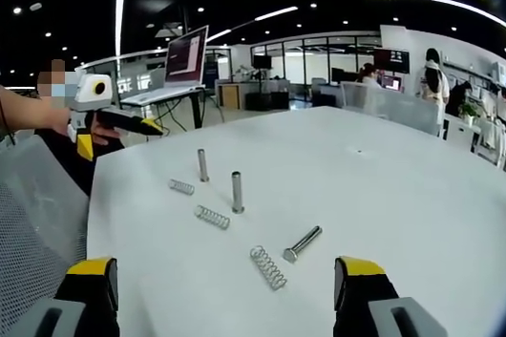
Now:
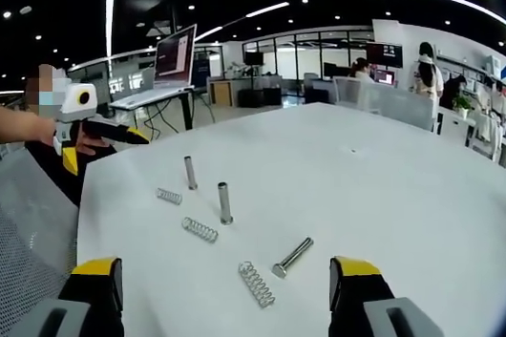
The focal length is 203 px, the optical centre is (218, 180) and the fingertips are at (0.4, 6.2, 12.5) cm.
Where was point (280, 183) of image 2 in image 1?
[289, 178]
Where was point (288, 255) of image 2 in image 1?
[299, 241]
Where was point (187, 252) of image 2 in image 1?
[200, 238]
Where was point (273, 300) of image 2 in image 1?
[285, 282]
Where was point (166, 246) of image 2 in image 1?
[179, 233]
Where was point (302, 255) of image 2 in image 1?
[312, 242]
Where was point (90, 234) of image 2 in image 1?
[100, 222]
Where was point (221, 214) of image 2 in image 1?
[233, 204]
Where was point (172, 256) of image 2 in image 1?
[184, 241]
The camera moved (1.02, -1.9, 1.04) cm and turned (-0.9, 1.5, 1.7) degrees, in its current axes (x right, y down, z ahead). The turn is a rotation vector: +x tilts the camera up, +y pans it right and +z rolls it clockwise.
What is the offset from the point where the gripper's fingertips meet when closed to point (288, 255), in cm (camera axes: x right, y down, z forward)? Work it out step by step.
Match in image 1: (299, 241)
Lens distortion: too large to triangulate
Estimated depth ≈ 21.1 cm
Right of the camera ≈ 8.0 cm
Down from the camera ≈ 8.5 cm
From the fingertips = (right, down, depth) - fingertips = (8.0, 8.5, 21.1) - (0.4, 6.2, 12.5) = (7.6, 2.3, 8.6) cm
Between the fingers? no
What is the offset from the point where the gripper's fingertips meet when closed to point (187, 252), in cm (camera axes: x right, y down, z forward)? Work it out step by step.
Match in image 1: (200, 238)
Lens distortion: too large to triangulate
Estimated depth ≈ 23.4 cm
Right of the camera ≈ -3.8 cm
Down from the camera ≈ 8.7 cm
From the fingertips = (right, down, depth) - fingertips = (-3.8, 8.7, 23.4) - (0.4, 6.2, 12.5) = (-4.2, 2.5, 10.9) cm
Between the fingers? no
